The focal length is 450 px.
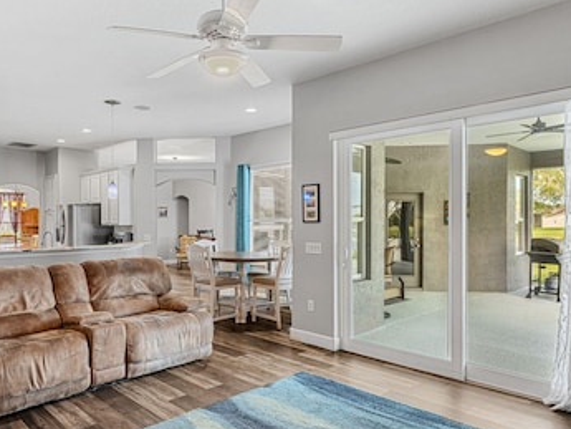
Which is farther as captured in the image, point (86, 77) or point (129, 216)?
point (129, 216)

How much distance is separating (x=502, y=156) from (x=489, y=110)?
0.43 metres

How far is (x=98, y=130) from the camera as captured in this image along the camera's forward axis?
7.42 meters

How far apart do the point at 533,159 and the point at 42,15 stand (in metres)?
3.98

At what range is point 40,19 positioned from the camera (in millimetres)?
3293

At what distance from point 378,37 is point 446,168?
128 cm

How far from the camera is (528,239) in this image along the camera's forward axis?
4.03m

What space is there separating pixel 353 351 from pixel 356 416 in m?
1.61

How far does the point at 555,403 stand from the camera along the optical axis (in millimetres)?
3498

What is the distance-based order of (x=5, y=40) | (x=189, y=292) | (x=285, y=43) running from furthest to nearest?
(x=189, y=292)
(x=5, y=40)
(x=285, y=43)

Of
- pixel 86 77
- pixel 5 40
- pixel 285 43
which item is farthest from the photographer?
pixel 86 77

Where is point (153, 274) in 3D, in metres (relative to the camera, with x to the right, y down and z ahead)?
(-1.42, 0.63, 4.62)

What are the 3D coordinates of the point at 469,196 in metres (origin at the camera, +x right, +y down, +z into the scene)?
(1.52, -0.14, 4.15)

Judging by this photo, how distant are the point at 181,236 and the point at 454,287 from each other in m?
10.0

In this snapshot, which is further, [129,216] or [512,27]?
[129,216]

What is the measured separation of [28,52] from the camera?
3.93 m

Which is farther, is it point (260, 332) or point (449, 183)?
point (260, 332)

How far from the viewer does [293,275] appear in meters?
5.34

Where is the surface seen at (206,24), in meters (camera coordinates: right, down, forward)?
(-0.45, -1.04, 2.50)

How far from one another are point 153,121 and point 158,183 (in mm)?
1774

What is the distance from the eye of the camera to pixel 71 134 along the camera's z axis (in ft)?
25.6

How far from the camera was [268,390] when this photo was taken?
3.61 metres

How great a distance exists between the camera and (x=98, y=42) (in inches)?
149
